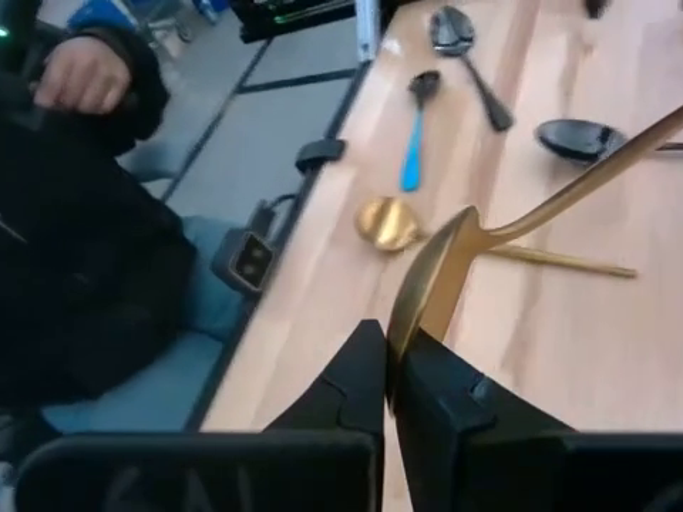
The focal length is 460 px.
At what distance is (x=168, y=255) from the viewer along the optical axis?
0.538 metres

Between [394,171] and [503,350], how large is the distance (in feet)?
0.679

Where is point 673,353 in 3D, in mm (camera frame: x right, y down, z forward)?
(186, 54, 255)

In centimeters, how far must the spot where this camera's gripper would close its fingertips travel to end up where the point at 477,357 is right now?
21.5

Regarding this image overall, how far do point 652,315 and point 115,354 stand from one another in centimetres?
49.0

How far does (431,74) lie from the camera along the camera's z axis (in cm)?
47.8

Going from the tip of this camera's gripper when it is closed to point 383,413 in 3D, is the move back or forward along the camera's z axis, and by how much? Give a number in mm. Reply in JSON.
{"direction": "back", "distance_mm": 46}

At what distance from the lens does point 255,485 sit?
0.035 metres

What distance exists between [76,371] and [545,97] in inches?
21.01

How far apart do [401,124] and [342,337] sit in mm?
235

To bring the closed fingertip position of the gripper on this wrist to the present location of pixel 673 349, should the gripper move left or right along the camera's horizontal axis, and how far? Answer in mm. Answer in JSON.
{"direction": "right", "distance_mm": 177}

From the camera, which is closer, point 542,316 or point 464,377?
point 464,377

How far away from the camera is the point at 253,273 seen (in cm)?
40.9

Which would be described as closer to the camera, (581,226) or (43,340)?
(581,226)

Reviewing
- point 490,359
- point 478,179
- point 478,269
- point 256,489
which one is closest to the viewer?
point 256,489

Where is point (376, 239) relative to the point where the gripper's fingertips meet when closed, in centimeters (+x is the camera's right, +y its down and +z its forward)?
(1.9, -3.2, 26.7)

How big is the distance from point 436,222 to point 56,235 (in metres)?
0.361

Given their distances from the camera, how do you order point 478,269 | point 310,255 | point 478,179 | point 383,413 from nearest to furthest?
point 383,413 → point 478,269 → point 478,179 → point 310,255

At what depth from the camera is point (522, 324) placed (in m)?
0.302

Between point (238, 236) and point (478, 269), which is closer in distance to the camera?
point (478, 269)

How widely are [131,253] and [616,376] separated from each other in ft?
1.518

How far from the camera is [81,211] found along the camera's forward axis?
454mm

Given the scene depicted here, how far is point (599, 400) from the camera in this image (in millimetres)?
259

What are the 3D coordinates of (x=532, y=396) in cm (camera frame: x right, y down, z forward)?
(11.5, 8.4, 27.5)

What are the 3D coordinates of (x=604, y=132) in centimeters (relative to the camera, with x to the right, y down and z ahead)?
(19.2, -9.0, 33.5)

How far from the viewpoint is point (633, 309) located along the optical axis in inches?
10.91

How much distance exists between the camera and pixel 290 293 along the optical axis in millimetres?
411
